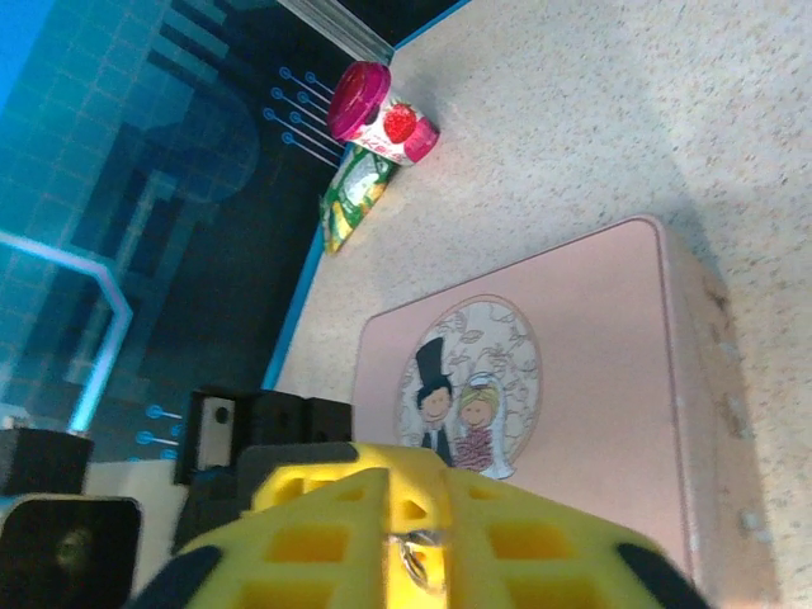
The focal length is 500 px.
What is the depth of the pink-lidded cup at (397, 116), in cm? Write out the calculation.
Physical size ≈ 12.7 cm
Edge pixels: (335, 92), (438, 133)
Size in the image = √((438 − 335)² + (133 − 92)²) = 111 px
Depth = focal length × physical size / size in the image = 500 × 12.7 / 111 = 57.2 cm
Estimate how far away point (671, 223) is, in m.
0.320
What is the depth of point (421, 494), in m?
0.129
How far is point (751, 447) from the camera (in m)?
0.242
